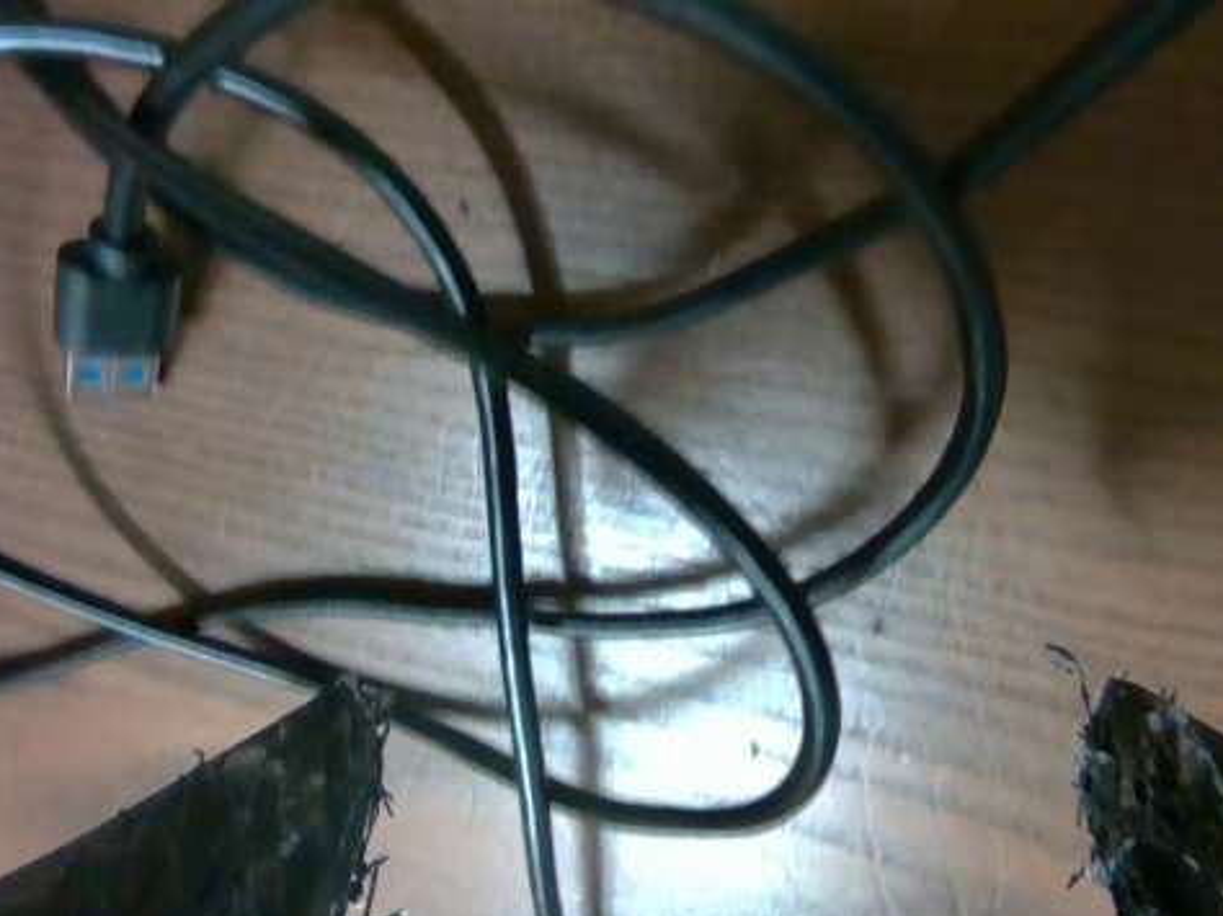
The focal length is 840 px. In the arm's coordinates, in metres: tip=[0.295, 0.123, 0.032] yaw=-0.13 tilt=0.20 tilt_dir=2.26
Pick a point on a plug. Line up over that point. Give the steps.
Plug: at (114, 274)
Spot straight below the gripper: (751, 597)
Gap right in the image ≈ -0.092 m
Gap up in the image ≈ 0.051 m
Image right, in the arm's axes = (cos(yaw), sin(yaw)) = (cos(-0.13), sin(-0.13)) = (0.992, -0.130)
Image up, in the arm's axes = (-sin(yaw), cos(yaw)) = (0.130, 0.992)
Move = gap right · image right + gap up · image up = -0.092 · (0.992, -0.130) + 0.051 · (0.130, 0.992) = (-0.085, 0.063) m
Goal = tip + move = (0.295, 0.123) + (-0.085, 0.063) = (0.210, 0.186) m
Length of the move = √((-0.085)² + 0.063²) = 0.106 m
Already lined up (within 0.02 m)? 0.106 ≥ 0.02, so no
